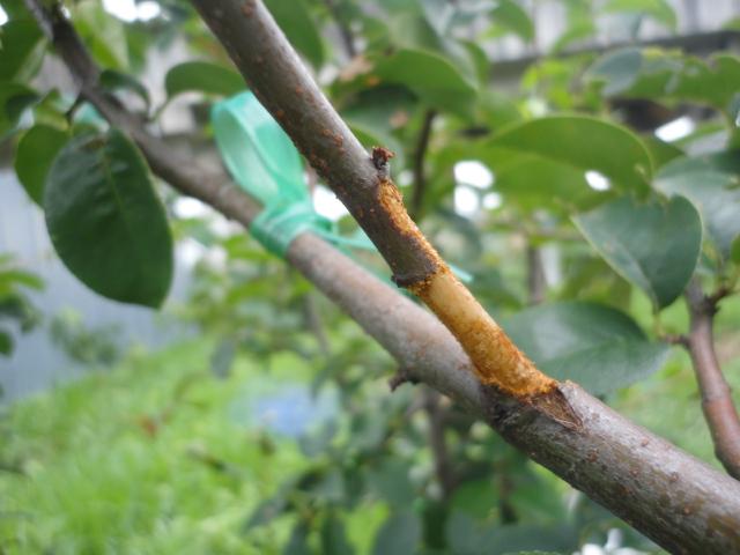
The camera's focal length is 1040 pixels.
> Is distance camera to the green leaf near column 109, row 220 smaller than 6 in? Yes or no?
no
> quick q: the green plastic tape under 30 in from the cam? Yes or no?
yes
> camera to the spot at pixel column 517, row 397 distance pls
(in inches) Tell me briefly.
About 10.9 in.
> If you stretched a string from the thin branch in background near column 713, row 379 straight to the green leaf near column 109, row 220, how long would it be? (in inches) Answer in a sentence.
That's roughly 8.1 in.
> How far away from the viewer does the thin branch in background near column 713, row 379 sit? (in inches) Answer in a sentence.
It's 12.2 in away.
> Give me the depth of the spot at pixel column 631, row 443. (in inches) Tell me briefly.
Close to 10.6 in.
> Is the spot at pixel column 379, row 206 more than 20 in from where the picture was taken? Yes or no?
no
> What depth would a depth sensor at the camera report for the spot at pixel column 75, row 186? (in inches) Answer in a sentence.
The spot at pixel column 75, row 186 sits about 14.0 in away.
